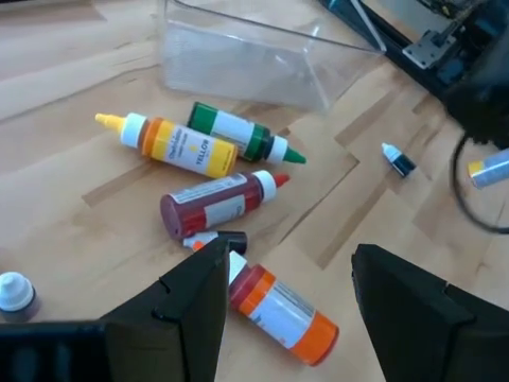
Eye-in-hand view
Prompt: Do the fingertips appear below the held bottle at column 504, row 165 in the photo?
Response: yes

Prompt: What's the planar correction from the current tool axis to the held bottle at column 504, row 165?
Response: 230 millimetres right, 32 millimetres down

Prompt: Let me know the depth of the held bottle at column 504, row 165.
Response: 341 millimetres

